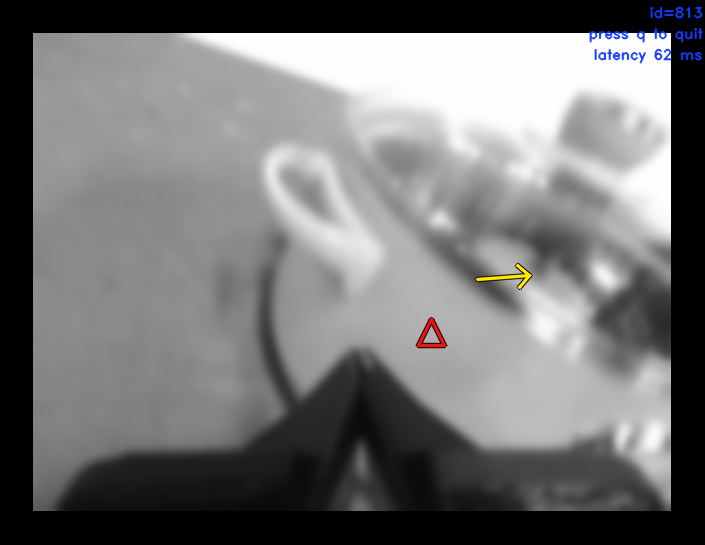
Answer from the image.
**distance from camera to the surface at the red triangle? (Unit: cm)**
Roughly 17.7 cm.

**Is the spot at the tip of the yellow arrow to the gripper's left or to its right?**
Confirmed: right.

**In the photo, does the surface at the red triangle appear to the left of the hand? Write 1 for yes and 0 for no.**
0

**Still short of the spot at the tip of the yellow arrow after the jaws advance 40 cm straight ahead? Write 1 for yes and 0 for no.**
0

